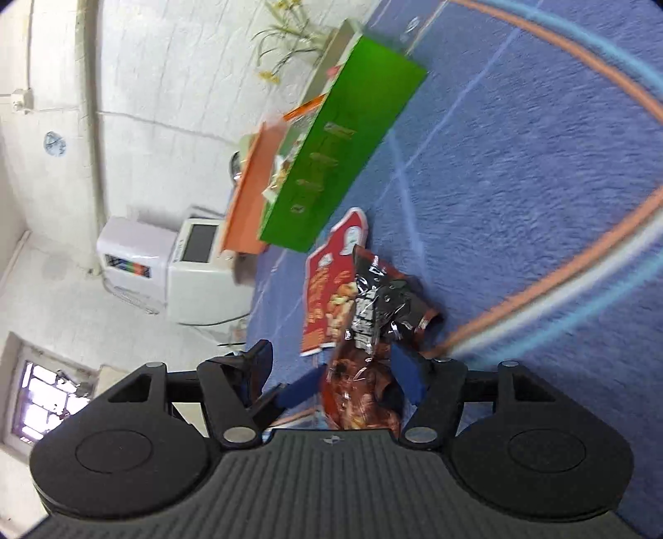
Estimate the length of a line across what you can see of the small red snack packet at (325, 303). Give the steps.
Physical size: about 12.6 cm
Endpoints: (317, 351), (342, 218)
Size in pixels = sqrt((342 - 317)^2 + (351 - 218)^2) = 135 px
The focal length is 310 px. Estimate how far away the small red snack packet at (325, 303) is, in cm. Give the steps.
Distance from the camera = focal length * physical size / size in pixels = 310 * 12.6 / 135 = 28.9 cm
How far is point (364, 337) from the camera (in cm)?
17.2
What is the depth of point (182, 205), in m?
0.980
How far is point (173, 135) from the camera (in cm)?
75.7
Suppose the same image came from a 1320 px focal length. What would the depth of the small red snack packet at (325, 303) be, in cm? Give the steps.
Distance from the camera = focal length * physical size / size in pixels = 1320 * 12.6 / 135 = 123.2 cm
